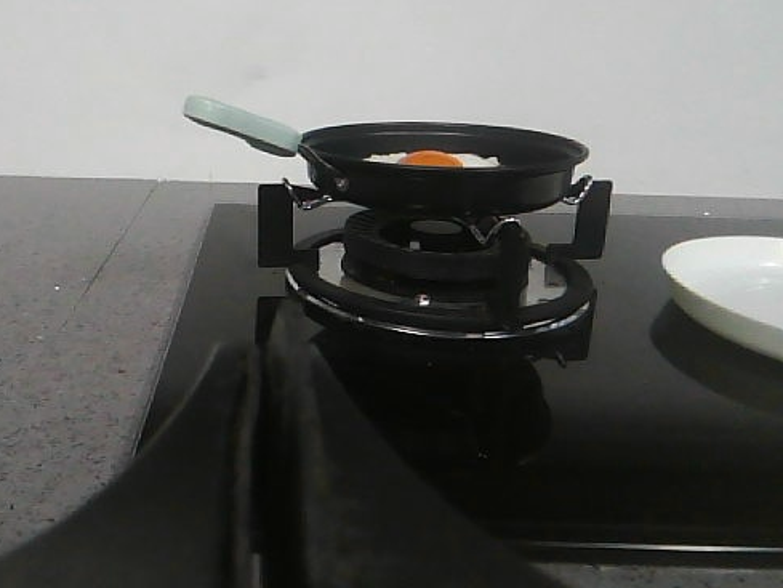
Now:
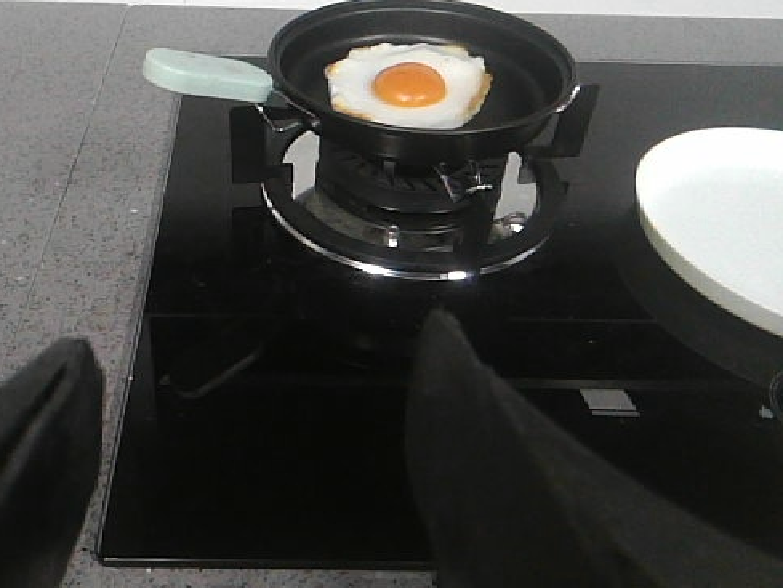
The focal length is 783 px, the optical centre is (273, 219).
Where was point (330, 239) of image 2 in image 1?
[358, 303]
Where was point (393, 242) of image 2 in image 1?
[424, 302]
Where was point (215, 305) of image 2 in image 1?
hidden
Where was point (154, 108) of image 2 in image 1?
[181, 236]
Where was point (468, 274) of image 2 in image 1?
[507, 335]
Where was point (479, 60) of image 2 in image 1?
[492, 158]
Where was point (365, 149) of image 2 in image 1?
[394, 204]
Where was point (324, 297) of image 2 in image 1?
[355, 350]
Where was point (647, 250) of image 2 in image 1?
[687, 327]
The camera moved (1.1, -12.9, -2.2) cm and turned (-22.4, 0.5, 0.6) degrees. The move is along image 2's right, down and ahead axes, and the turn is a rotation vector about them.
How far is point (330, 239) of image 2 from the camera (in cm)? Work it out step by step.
In image 1: (358, 303)
Lens distortion: small
With the camera's turn undone = (358, 303) rotated by (22.4, -0.5, -0.6) degrees = (353, -10)
Disparity in y = -10 - 239 = -249 px
Pixels from centre = -10 - 219 = -229 px
Depth = (focal length * move down - pixels from centre * move ahead) / disparity = (783 * (-12.9) - (-229) * (-2.2)) / (-249) = (-10100.7 - 503.8) / (-249) = -10604.5 / (-249) = 42.6 cm
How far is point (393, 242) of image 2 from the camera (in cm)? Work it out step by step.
In image 1: (424, 302)
Lens distortion: small
With the camera's turn undone = (424, 302) rotated by (22.4, -0.5, -0.6) degrees = (421, -12)
Disparity in y = -12 - 242 = -254 px
Pixels from centre = -12 - 219 = -231 px
Depth = (focal length * move down - pixels from centre * move ahead) / disparity = (783 * (-12.9) - (-231) * (-2.2)) / (-254) = (-10100.7 - 508.2) / (-254) = -10608.9 / (-254) = 41.8 cm
